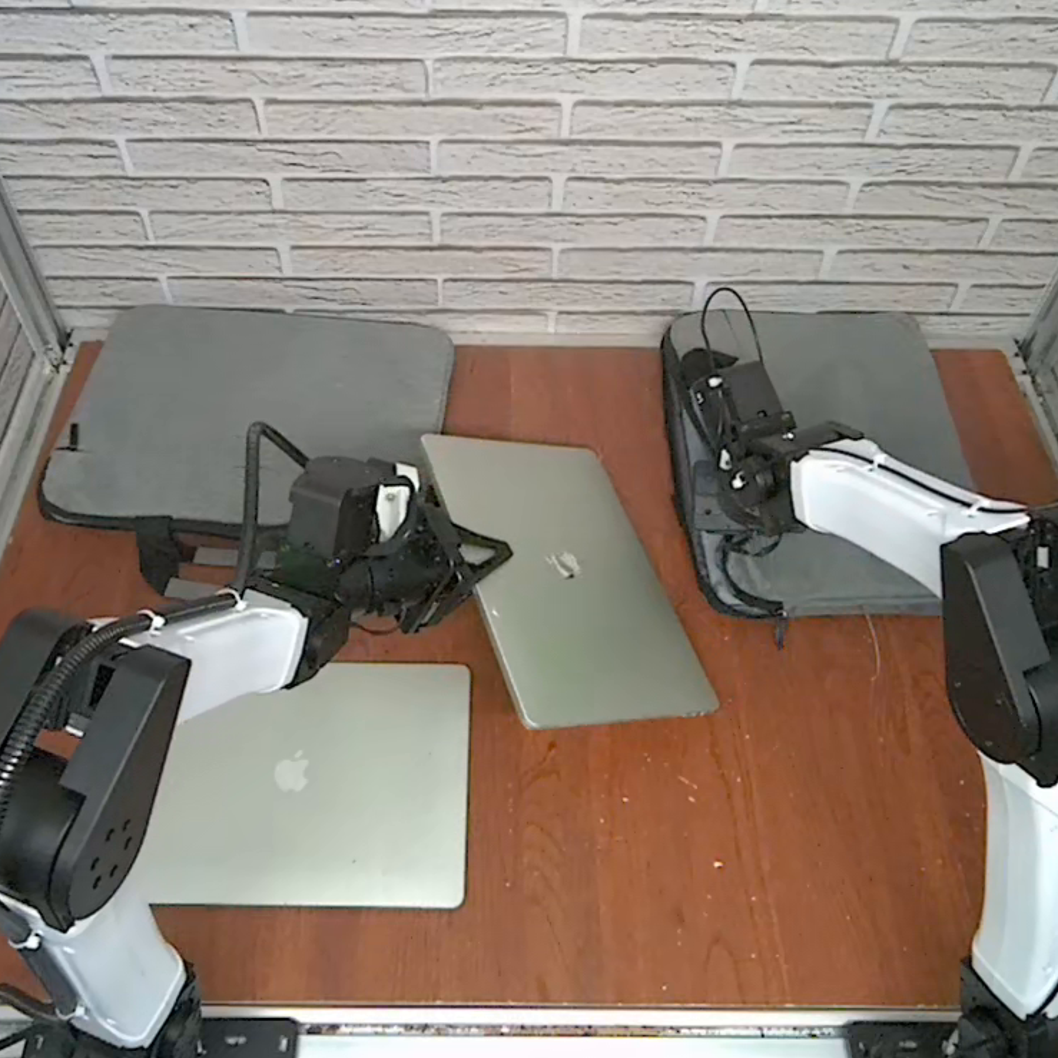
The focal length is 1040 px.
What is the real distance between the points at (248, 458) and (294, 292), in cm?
50.1
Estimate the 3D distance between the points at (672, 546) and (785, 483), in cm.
31.4
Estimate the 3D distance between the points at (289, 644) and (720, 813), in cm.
42.6
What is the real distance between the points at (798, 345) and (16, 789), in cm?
98.0
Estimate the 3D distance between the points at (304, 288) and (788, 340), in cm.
57.2
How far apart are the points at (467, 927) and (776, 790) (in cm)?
29.1
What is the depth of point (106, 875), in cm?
48.9
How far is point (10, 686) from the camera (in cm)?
50.2
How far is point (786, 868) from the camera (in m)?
0.858
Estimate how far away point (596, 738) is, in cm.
92.8
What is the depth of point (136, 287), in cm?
121.9
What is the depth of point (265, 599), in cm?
69.8
